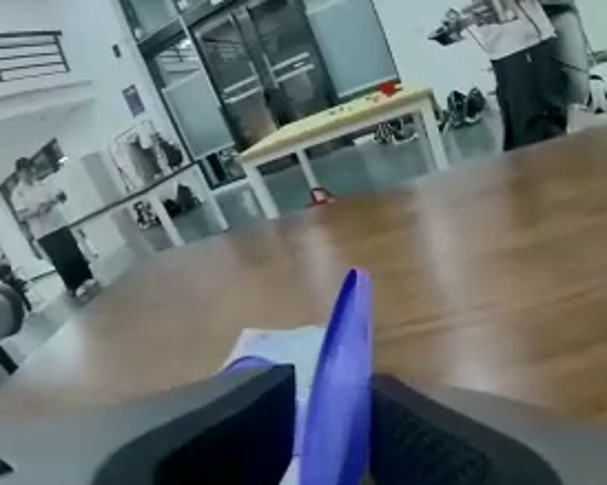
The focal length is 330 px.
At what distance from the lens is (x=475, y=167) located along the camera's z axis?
1.402 ft

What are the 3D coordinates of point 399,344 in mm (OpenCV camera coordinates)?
(66, 73, 227)

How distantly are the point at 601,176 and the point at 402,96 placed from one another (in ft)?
4.014

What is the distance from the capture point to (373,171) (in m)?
3.154

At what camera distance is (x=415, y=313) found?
0.808ft

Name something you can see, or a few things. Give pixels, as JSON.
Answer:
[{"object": "lid", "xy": [335, 390]}]

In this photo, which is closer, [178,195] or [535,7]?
[535,7]

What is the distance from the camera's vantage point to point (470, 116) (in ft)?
10.153

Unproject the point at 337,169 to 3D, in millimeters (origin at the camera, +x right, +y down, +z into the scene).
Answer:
(377, -818, 3679)

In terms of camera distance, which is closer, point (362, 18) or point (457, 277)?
point (457, 277)

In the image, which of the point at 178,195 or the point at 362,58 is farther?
the point at 178,195

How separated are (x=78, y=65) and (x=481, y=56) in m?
5.694

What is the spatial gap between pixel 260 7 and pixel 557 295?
4740mm

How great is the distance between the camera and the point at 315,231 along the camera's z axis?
0.469 metres

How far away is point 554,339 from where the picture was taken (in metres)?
0.165

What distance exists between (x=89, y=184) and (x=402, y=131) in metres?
4.689

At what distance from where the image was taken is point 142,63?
4.341 m

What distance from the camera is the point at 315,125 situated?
1568 mm
